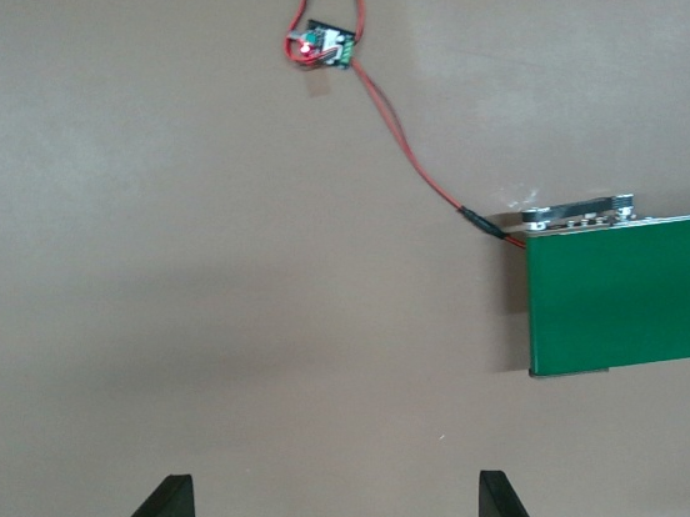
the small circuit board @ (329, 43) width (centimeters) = 3.1
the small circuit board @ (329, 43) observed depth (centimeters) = 47.9
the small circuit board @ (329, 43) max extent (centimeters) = 6.1
